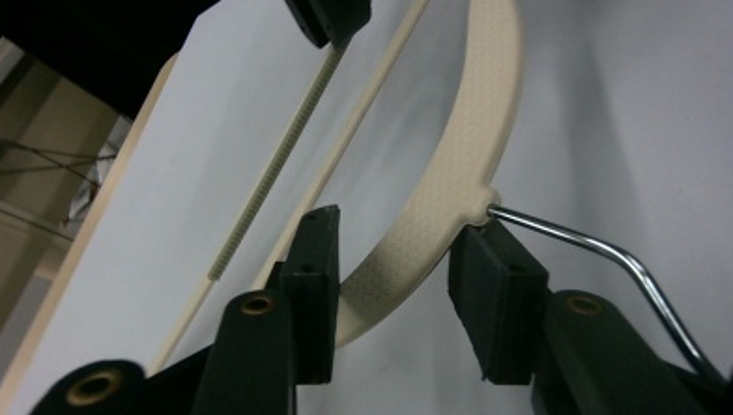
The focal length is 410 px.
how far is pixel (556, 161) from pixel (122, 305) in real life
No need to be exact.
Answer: 0.27 meters
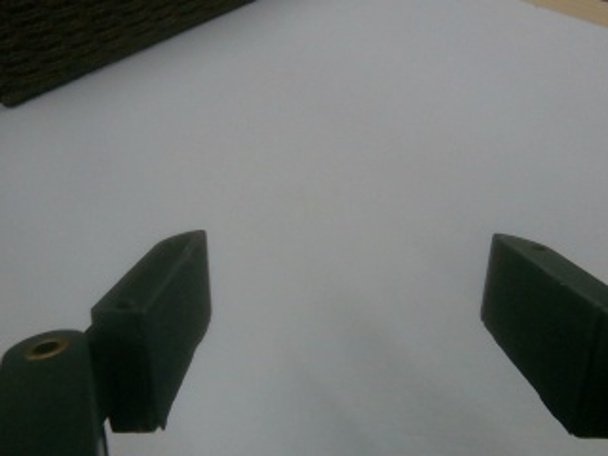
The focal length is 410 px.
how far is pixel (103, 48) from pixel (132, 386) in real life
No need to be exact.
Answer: 0.38 meters
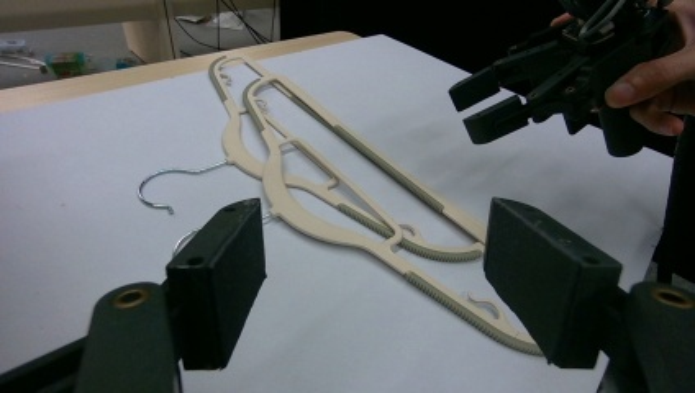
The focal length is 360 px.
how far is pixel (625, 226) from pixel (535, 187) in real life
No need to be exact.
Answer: 0.09 meters
